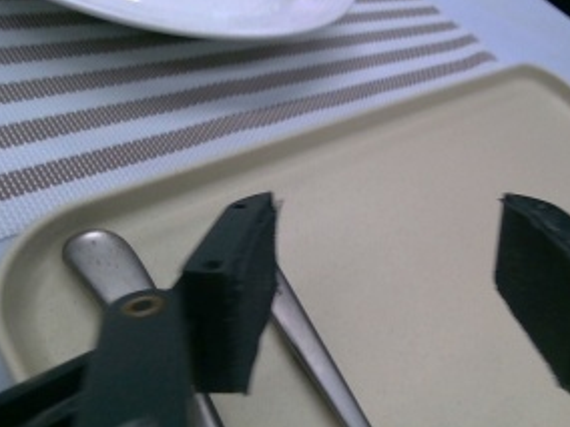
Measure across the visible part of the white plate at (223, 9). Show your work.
Actual size ≈ 13.0 cm
Opposite edges: (75, 9), (348, 9)
Size in the image = 348 - 75 = 273 px
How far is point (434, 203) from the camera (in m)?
0.215
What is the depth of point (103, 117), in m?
0.179
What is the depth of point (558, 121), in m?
0.320
